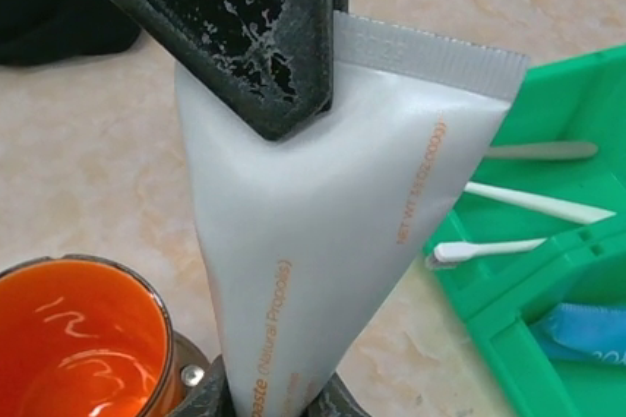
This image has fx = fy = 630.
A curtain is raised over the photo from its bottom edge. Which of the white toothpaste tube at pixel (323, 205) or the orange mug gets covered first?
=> The orange mug
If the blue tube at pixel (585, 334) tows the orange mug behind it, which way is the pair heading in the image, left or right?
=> Right
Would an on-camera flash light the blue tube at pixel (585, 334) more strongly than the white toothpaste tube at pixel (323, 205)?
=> No
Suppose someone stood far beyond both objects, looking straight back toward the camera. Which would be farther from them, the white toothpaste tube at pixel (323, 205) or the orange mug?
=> The white toothpaste tube
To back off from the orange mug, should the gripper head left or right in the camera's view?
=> Right
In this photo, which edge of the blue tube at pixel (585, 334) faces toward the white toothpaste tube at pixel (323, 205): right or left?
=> Left
